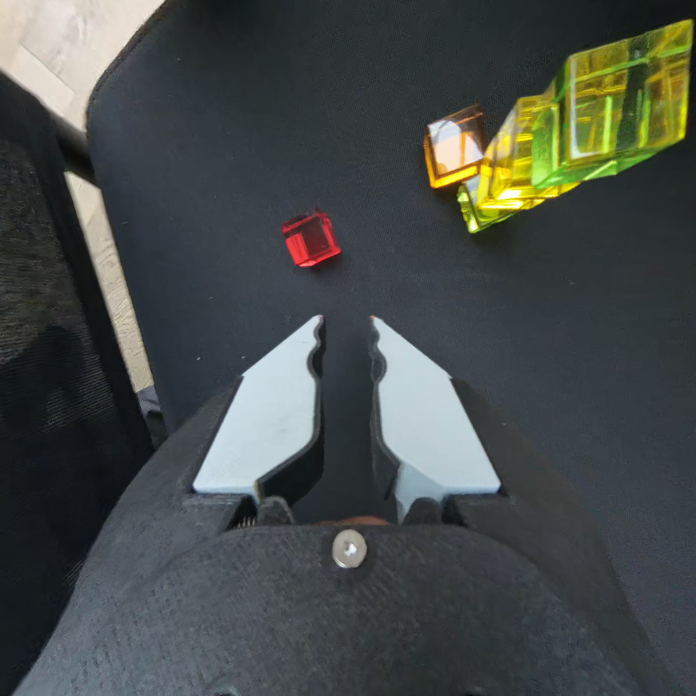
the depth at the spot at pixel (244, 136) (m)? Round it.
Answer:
roughly 0.18 m
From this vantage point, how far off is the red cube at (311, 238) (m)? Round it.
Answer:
roughly 0.17 m
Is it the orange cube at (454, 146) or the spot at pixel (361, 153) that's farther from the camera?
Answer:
the spot at pixel (361, 153)
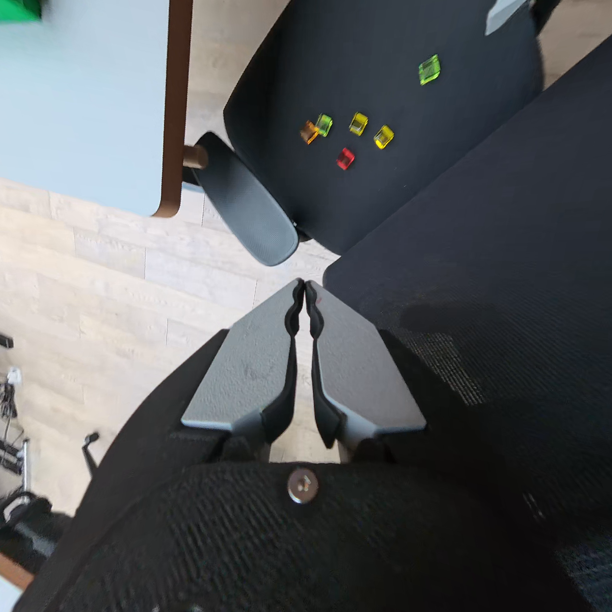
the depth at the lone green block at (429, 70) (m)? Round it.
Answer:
roughly 0.44 m
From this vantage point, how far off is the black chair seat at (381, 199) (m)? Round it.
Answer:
roughly 0.53 m
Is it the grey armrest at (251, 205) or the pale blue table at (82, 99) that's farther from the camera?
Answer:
the grey armrest
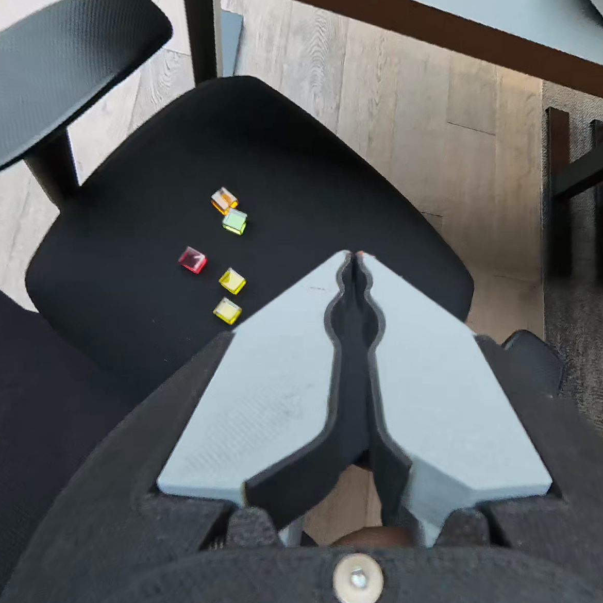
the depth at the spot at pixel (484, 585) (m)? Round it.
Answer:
roughly 0.05 m
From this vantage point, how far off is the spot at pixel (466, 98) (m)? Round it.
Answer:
roughly 1.21 m
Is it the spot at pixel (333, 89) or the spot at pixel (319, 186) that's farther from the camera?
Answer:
the spot at pixel (333, 89)
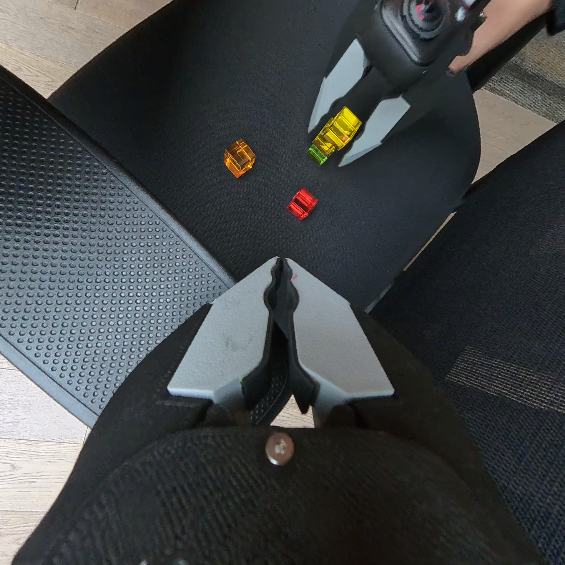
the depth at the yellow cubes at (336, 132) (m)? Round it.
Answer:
roughly 0.26 m
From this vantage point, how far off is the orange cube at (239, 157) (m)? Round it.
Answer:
roughly 0.26 m
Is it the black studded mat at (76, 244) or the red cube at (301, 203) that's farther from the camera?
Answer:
the red cube
